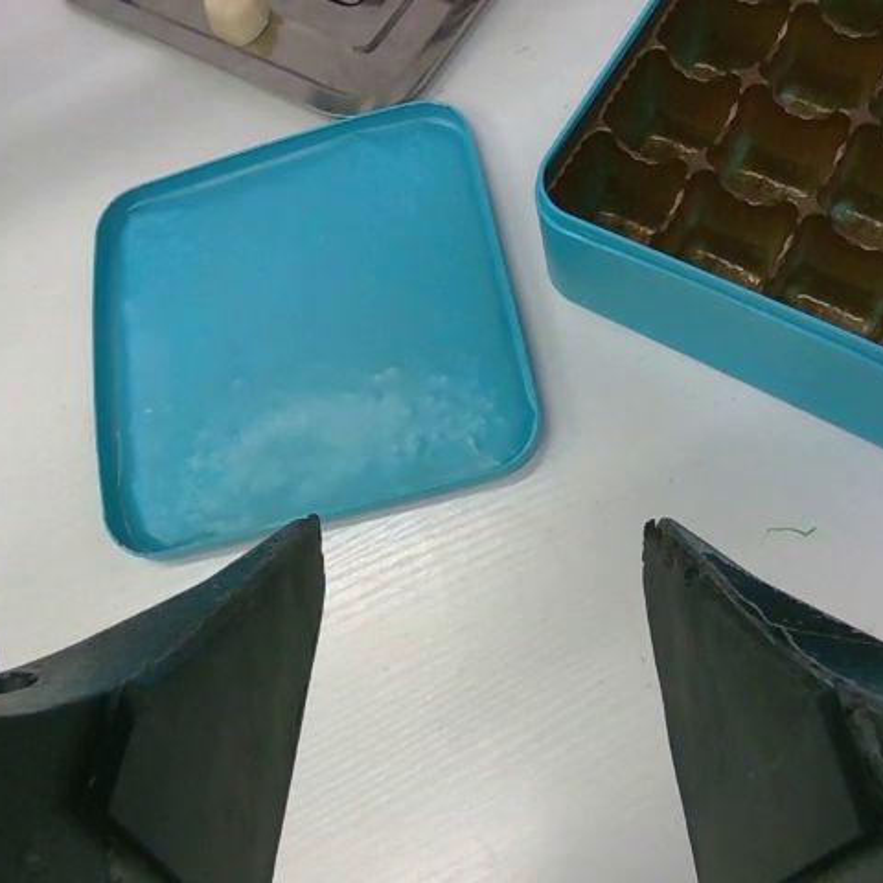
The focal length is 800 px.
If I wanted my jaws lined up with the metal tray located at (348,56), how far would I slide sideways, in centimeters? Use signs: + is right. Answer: -6.9
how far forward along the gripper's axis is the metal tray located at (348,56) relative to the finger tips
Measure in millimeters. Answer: 321
